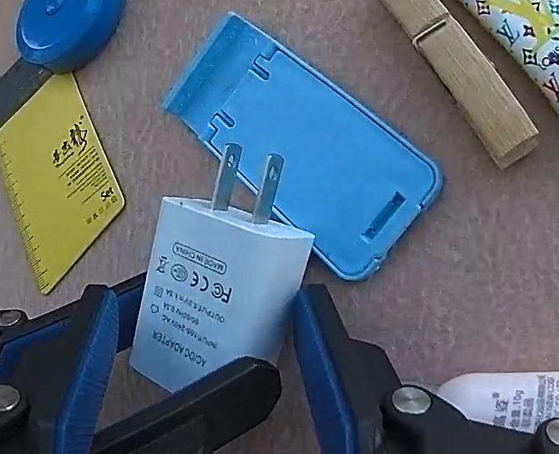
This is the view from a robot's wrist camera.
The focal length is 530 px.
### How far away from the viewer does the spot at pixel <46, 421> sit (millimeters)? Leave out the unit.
73

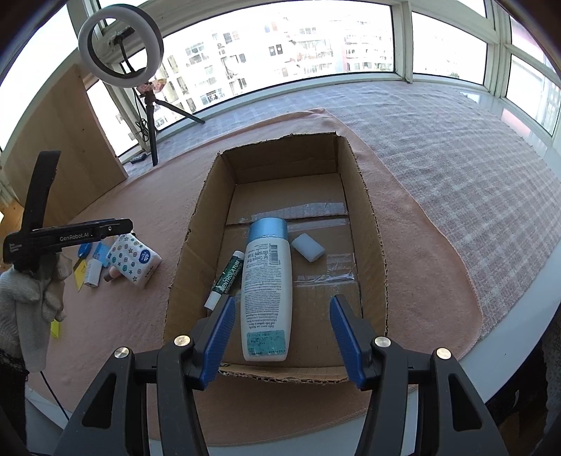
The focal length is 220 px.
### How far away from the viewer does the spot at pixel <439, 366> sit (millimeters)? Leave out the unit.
54

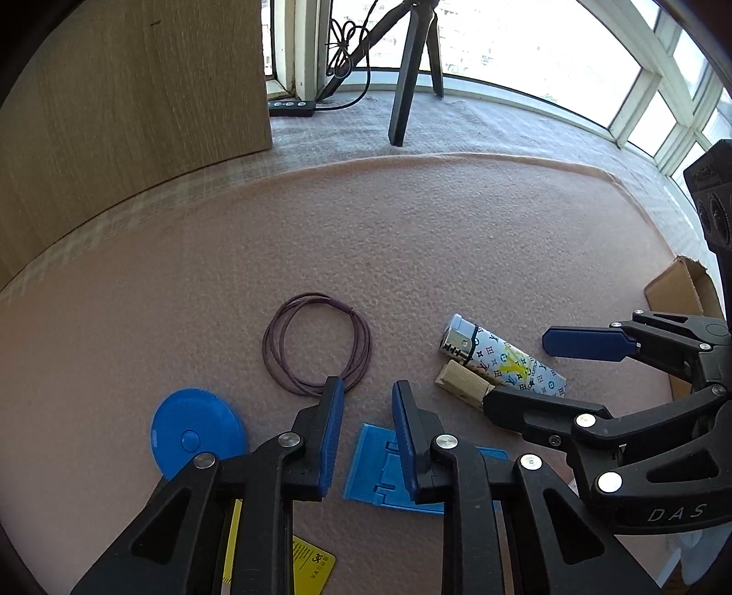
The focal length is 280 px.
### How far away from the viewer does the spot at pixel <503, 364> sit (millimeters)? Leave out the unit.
131

